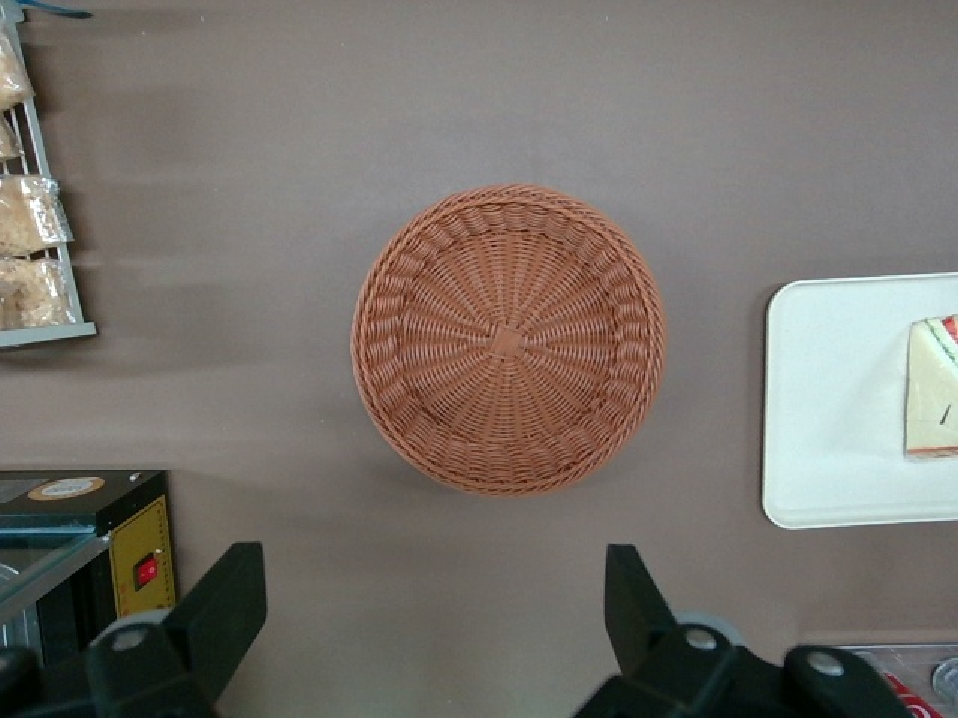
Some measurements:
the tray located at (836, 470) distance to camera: 61.9cm
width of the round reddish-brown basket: 29.0cm
